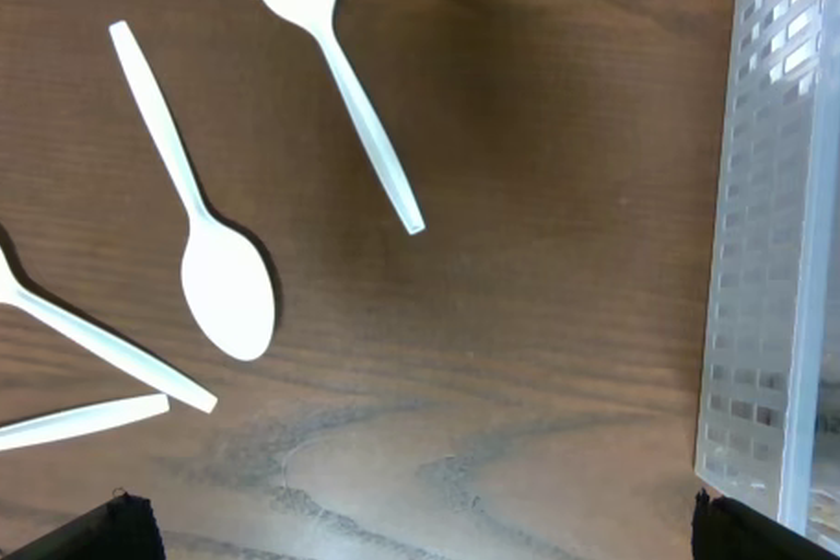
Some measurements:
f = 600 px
If the camera panned right, would the white handle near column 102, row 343's distance from the centre of the view grow?
yes
Measuring the gap starting at the white handle and ending at the gripper, which direction would the ruler point, from the camera's view, left or right?
right
